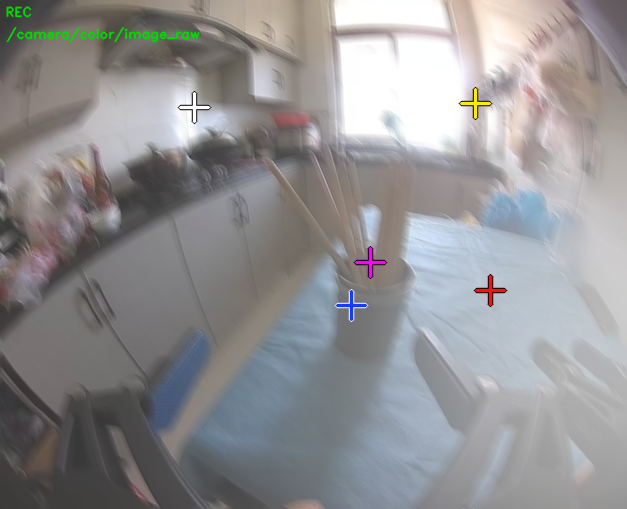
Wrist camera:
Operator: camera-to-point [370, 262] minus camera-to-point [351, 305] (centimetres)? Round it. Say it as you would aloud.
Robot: Four centimetres
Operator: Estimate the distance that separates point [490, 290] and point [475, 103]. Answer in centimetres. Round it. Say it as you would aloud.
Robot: One hundred eighty-five centimetres
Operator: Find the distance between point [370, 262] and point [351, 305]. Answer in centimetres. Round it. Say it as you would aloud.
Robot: Six centimetres
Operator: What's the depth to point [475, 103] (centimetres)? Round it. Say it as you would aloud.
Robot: One hundred twenty-four centimetres
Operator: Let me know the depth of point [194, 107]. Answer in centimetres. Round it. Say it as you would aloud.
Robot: One hundred twenty-two centimetres
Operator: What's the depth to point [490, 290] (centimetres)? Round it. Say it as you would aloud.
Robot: Thirty-four centimetres
